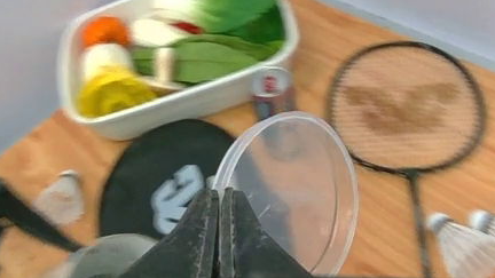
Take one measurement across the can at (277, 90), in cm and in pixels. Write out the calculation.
Actual span ≈ 4.8 cm
Edges: (252, 94), (293, 89)
Span in pixels = sqrt((293 - 252)^2 + (94 - 89)^2) = 41 px
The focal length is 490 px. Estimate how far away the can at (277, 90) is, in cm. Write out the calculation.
Depth = focal length * actual span / span in pixels = 490 * 4.8 / 41 = 57.4 cm
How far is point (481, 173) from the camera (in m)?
0.58
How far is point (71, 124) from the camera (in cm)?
80.7
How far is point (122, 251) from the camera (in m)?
0.25
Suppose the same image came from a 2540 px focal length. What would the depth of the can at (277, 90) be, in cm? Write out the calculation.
Depth = focal length * actual span / span in pixels = 2540 * 4.8 / 41 = 297.4 cm
